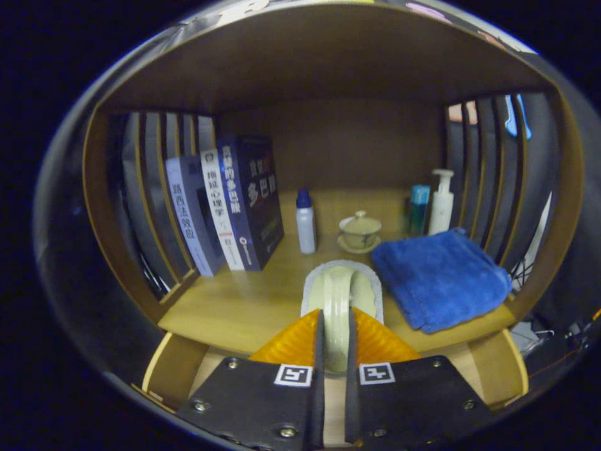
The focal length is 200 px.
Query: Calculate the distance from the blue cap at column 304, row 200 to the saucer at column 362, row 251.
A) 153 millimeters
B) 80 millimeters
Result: A
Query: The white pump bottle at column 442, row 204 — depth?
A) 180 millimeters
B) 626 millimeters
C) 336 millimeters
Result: C
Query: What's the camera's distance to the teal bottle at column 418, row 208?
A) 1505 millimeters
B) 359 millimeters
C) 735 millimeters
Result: B
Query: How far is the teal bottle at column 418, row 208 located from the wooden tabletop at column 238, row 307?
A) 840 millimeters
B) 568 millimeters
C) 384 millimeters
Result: C
